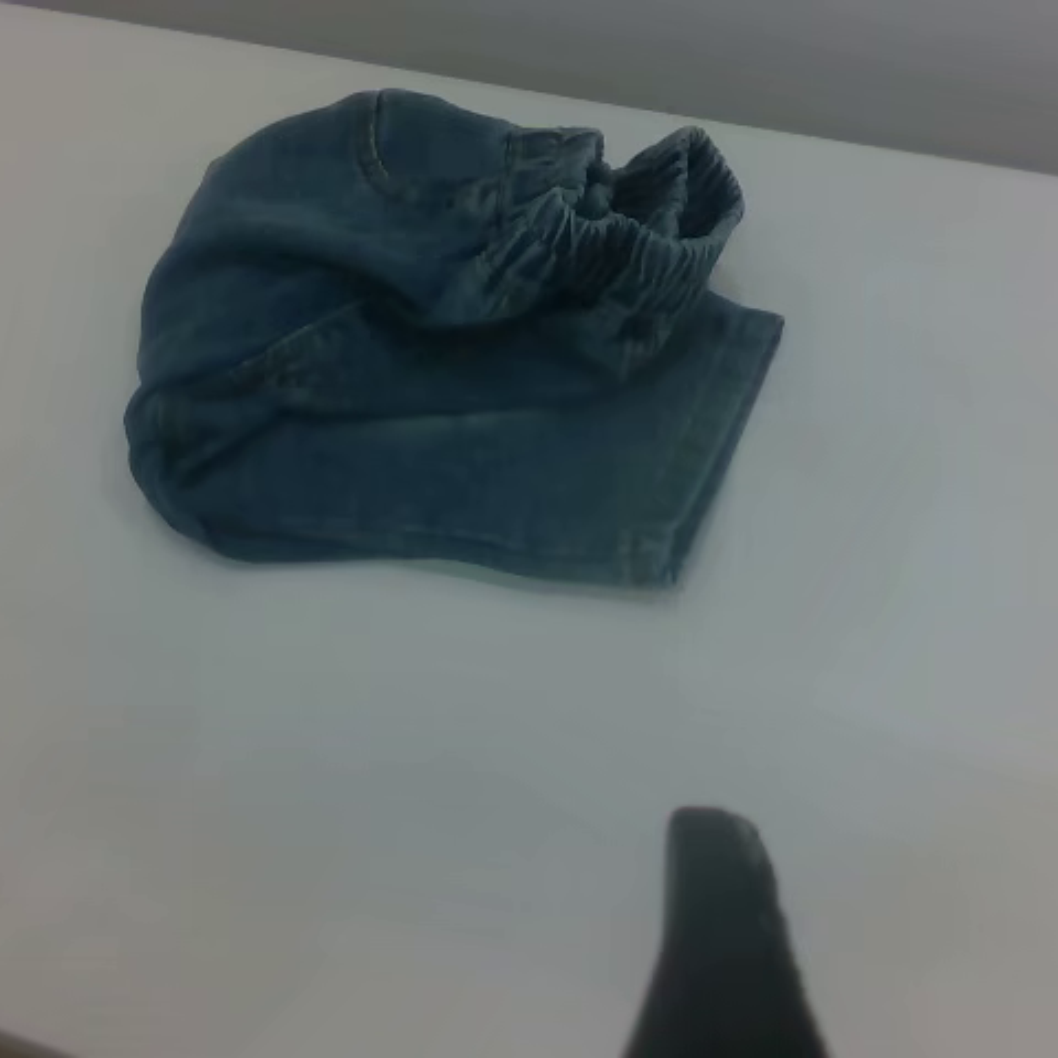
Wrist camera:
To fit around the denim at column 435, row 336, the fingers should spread 28.3 cm.
